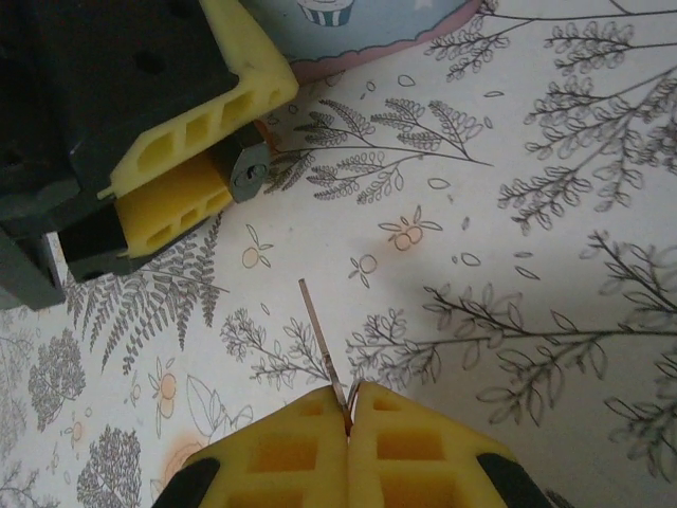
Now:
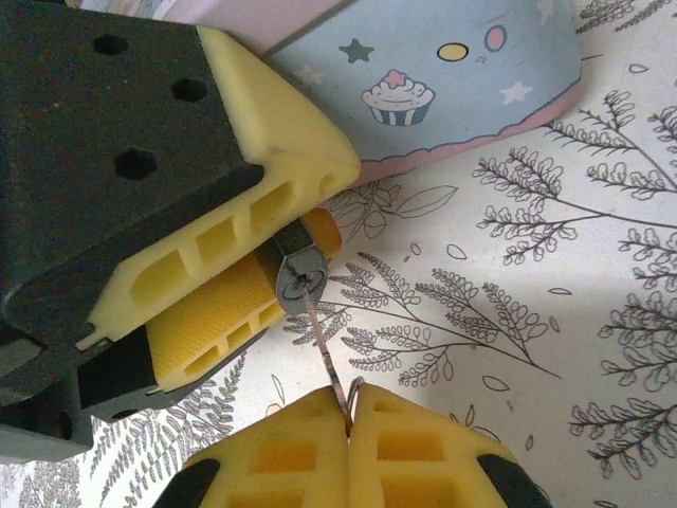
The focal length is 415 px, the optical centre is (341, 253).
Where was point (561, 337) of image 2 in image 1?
[493, 131]
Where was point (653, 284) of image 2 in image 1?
[570, 70]
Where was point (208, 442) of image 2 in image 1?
[193, 295]
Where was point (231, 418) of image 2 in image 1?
[212, 270]
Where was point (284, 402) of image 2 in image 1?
[258, 244]
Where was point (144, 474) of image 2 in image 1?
[138, 336]
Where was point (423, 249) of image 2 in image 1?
[377, 84]
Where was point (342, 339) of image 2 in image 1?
[307, 178]
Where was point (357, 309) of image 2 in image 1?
[319, 150]
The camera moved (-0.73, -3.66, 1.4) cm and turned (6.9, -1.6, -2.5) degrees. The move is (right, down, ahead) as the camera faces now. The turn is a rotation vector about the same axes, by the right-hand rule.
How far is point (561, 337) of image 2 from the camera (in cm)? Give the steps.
In image 1: (493, 131)
Lens distortion: small
Corrected for the turn = (493, 131) rotated by (-6.9, 1.6, 2.5) degrees = (506, 189)
Disparity in y = 189 - 337 = -148 px
Pixels from centre = 189 - 253 = -64 px
Depth = (focal length * move down - pixels from centre * move ahead) / disparity = (415 * (-3.66) - (-64) * 1.4) / (-148) = (-1518.9 - (-89.6)) / (-148) = -1429.3 / (-148) = 9.7 cm
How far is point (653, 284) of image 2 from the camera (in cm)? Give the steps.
In image 1: (570, 70)
Lens distortion: small
Corrected for the turn = (570, 70) rotated by (-6.9, 1.6, 2.5) degrees = (582, 135)
Disparity in y = 135 - 284 = -149 px
Pixels from centre = 135 - 253 = -118 px
Depth = (focal length * move down - pixels from centre * move ahead) / disparity = (415 * (-3.66) - (-118) * 1.4) / (-149) = (-1518.9 - (-165.2)) / (-149) = -1353.7 / (-149) = 9.1 cm
